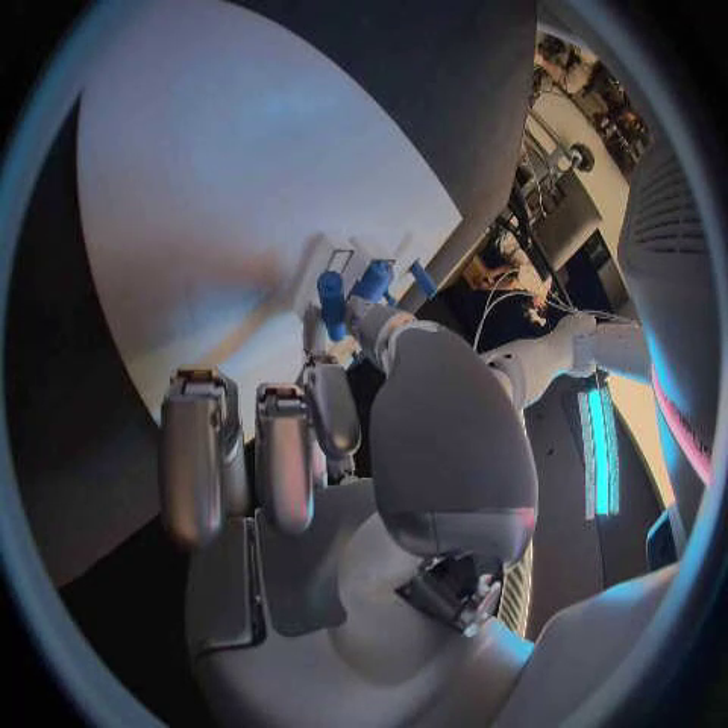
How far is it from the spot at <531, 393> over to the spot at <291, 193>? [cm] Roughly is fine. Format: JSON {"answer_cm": 45}
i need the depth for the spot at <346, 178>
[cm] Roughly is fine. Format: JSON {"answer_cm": 9}
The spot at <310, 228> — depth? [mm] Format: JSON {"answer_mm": 99}
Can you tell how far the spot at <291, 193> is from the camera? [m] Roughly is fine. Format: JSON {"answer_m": 0.08}
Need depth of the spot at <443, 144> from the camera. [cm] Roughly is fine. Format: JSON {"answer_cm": 11}
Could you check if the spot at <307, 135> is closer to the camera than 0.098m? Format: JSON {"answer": true}
